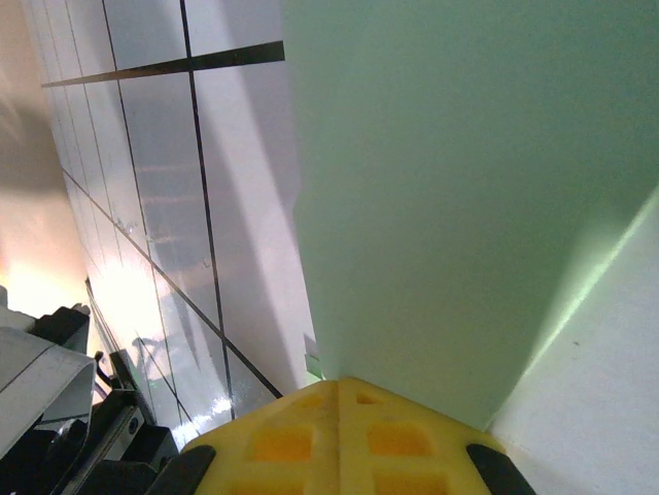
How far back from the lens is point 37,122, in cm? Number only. 55.9
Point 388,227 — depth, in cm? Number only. 7.2
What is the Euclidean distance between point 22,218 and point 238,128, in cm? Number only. 63.3
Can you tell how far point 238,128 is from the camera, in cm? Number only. 11.1
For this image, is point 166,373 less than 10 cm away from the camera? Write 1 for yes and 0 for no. 0
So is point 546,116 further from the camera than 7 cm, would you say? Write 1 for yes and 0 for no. 0
